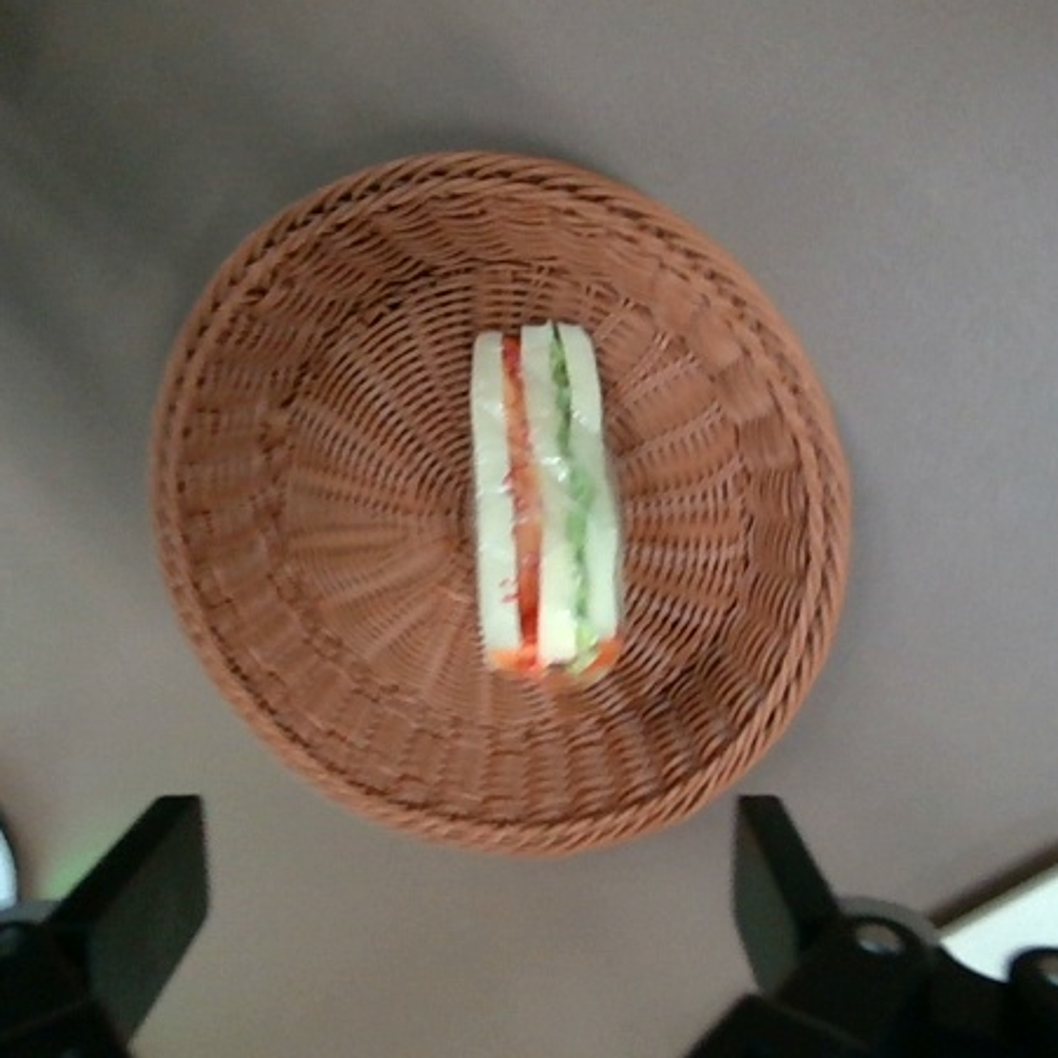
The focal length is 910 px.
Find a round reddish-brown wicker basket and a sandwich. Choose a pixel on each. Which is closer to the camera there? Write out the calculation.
Round reddish-brown wicker basket: at (310, 465), depth ≈ 41.8 cm
Sandwich: at (545, 493), depth ≈ 32.1 cm
Comparison: 32.1 < 41.8
Closer: sandwich
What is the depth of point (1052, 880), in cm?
40.5
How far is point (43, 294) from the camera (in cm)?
44.1
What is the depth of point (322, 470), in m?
0.42
